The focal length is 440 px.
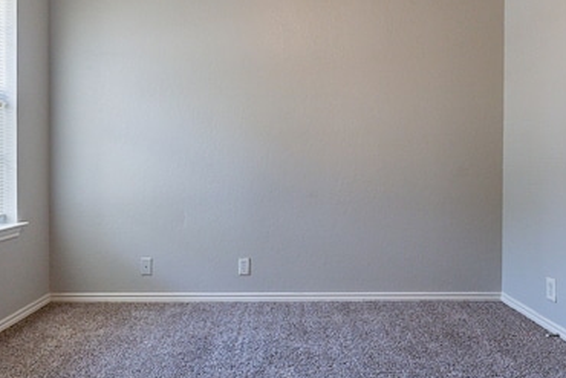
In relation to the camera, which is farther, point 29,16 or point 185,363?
point 29,16

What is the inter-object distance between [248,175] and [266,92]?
598 mm

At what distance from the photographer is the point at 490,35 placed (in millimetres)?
3056

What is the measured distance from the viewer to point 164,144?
10.2ft

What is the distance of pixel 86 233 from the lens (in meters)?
3.16

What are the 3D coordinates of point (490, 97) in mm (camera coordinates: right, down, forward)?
(1466, -658, 3097)

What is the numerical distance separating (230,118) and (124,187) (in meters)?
0.89

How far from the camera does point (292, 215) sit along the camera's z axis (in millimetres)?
3175

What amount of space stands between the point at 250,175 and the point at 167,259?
2.73 ft

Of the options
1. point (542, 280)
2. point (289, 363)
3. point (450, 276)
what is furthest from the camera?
point (450, 276)

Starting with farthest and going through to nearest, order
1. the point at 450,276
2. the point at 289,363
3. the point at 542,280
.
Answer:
the point at 450,276, the point at 542,280, the point at 289,363

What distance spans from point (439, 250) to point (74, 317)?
2.49 metres

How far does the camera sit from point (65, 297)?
320 cm

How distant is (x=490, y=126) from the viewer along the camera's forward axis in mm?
3117

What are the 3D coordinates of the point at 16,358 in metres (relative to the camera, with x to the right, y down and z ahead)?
(-1.34, 0.84, 2.30)

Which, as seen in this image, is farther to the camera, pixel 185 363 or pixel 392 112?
pixel 392 112

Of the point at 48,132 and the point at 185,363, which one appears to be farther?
the point at 48,132

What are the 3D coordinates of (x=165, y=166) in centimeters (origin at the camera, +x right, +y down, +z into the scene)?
(-83, -17, 312)

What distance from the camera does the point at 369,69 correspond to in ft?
10.1

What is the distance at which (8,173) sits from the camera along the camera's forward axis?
2.74m

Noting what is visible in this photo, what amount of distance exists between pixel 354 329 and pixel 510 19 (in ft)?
7.60

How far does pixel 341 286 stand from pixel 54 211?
2.10 m

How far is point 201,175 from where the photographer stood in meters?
3.13
